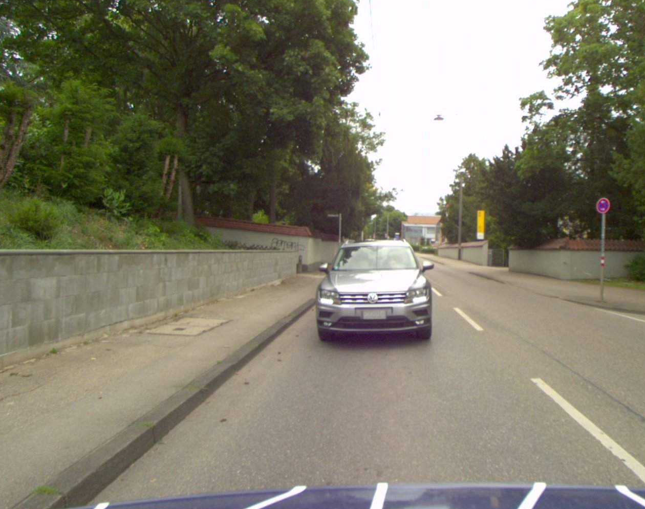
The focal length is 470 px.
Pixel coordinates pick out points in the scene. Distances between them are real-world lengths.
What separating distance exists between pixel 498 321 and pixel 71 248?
799 cm

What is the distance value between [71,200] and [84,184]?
41 cm

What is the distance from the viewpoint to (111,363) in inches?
244

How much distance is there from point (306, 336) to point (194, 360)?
2771 mm

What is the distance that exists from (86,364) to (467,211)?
54.9 meters

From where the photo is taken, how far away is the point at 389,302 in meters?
6.74

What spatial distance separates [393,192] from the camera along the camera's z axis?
3811 centimetres

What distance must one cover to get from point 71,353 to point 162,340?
1483 millimetres

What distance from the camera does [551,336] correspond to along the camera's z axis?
790cm

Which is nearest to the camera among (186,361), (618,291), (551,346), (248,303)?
(186,361)

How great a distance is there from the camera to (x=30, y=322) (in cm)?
567

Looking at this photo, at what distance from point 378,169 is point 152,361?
103 ft

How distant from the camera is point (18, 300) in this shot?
5487 mm

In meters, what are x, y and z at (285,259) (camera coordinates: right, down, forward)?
(-1.28, 0.19, 18.82)

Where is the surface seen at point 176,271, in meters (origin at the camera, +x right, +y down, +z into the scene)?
(-2.65, 0.32, 9.24)

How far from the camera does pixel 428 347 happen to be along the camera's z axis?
731cm

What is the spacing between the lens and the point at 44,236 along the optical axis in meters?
7.94

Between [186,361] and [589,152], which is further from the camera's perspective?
[589,152]

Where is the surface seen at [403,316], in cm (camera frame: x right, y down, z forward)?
(122, 90, 667)

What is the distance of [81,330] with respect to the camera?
21.4 ft

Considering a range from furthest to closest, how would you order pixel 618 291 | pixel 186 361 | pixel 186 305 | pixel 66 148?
pixel 618 291, pixel 66 148, pixel 186 305, pixel 186 361

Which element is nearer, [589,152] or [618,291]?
[618,291]

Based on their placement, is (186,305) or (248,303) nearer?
(186,305)
